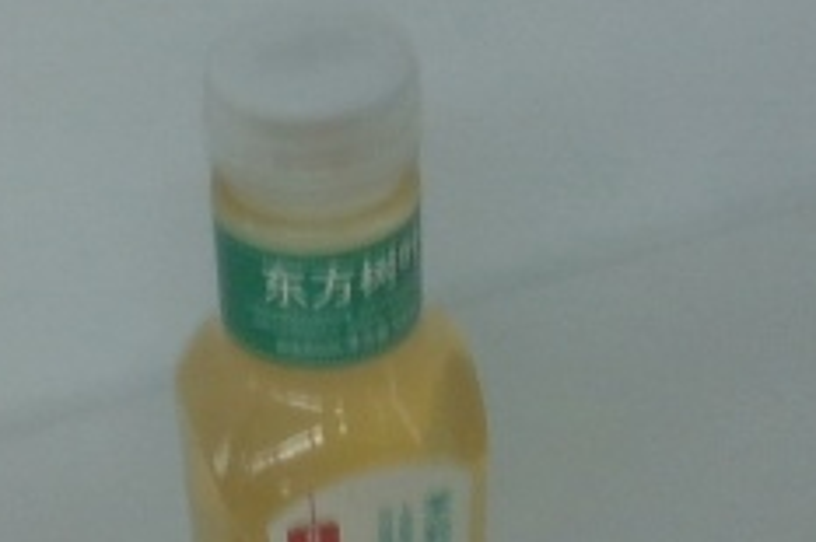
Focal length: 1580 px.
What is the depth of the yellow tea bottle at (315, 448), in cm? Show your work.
True size ~ 6.0 cm
Endpoints: (188, 460), (485, 433)
Size in pixels = sqrt((485 - 188)**2 + (460 - 433)**2) = 298 px
Distance = focal length * true size / size in pixels = 1580 * 6.0 / 298 = 31.8 cm
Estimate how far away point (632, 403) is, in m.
0.508
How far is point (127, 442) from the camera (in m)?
0.505
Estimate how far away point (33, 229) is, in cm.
47.8
